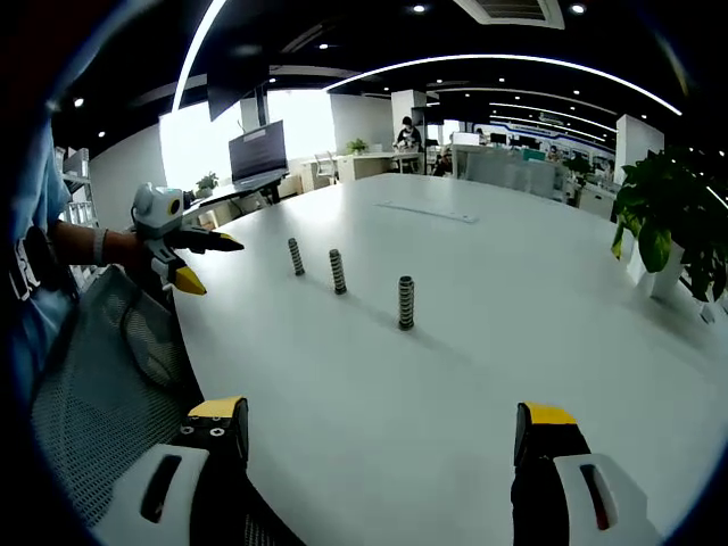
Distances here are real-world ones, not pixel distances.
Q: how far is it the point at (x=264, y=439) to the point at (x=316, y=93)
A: 550.8 centimetres.
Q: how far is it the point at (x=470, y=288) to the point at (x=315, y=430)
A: 24.8 centimetres.
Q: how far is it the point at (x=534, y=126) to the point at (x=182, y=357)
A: 691.3 centimetres.
